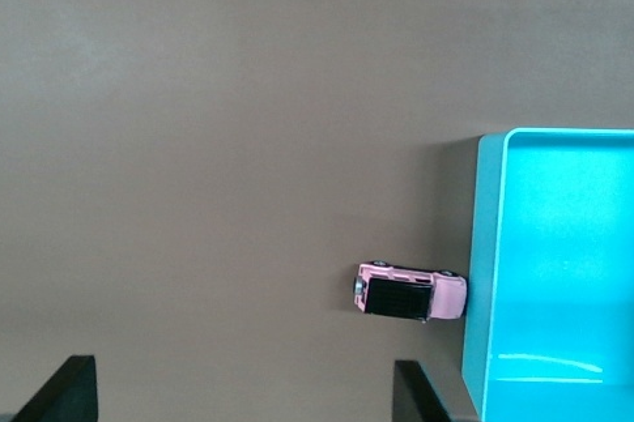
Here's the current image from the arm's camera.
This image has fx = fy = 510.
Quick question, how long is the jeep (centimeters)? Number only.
13.1
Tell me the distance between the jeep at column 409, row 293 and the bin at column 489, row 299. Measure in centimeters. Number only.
8.1
